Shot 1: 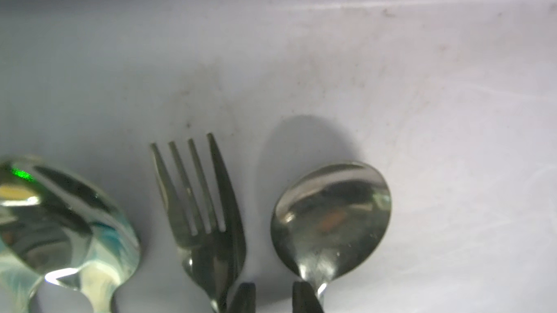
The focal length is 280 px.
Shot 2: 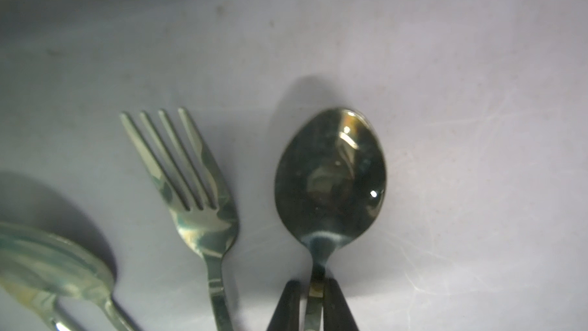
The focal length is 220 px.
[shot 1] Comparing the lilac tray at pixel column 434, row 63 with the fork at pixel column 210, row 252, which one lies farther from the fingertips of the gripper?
the lilac tray

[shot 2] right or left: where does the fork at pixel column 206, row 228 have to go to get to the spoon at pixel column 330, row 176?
right

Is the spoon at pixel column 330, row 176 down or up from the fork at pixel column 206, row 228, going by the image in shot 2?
up

